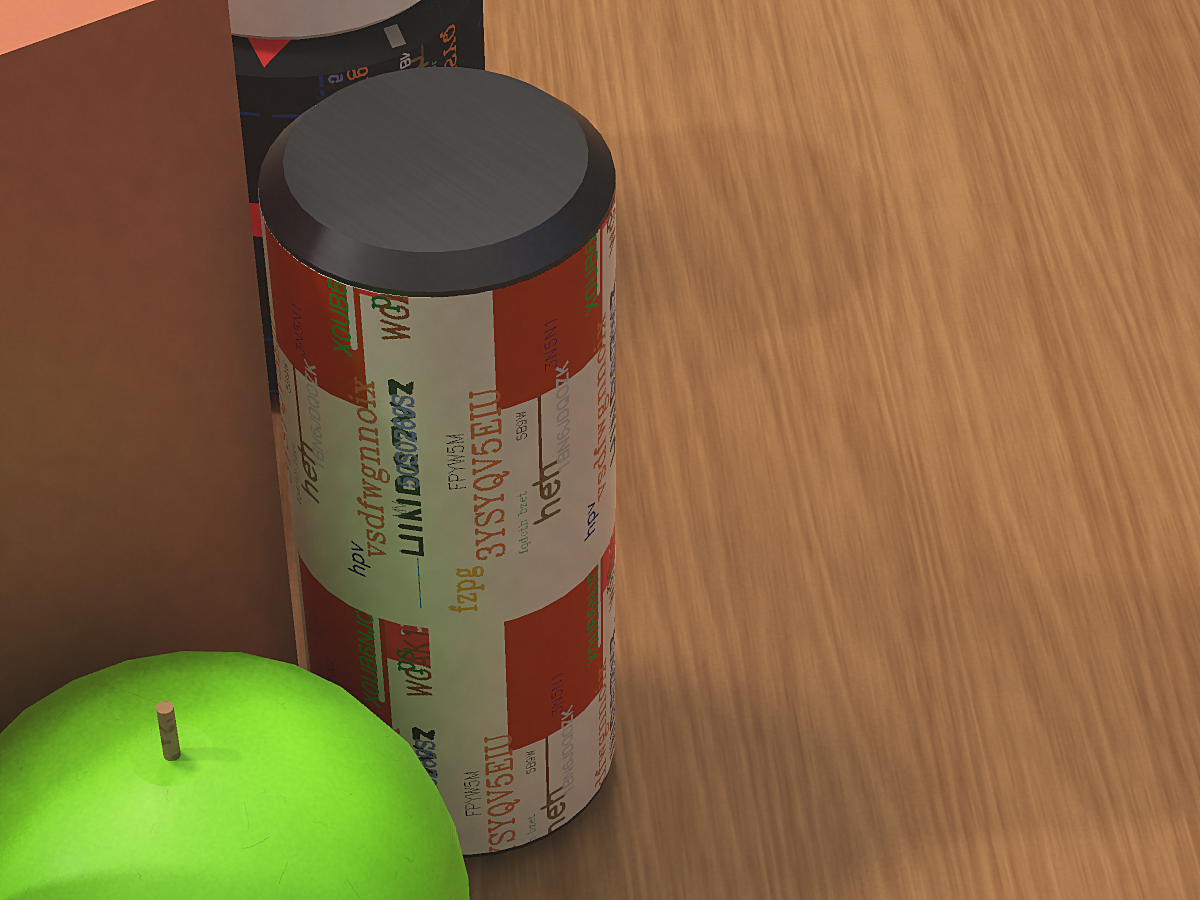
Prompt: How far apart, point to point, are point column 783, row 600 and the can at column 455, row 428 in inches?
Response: 5.3 in.

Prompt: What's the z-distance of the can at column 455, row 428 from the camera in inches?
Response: 17.0 in.

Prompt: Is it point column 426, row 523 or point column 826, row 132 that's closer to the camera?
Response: Point column 426, row 523.

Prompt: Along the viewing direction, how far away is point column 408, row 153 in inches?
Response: 17.0 in.

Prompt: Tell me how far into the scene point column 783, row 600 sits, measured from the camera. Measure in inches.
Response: 21.7 in.

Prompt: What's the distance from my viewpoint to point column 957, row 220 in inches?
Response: 25.0 in.

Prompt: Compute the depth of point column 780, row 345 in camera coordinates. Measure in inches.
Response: 23.8 in.

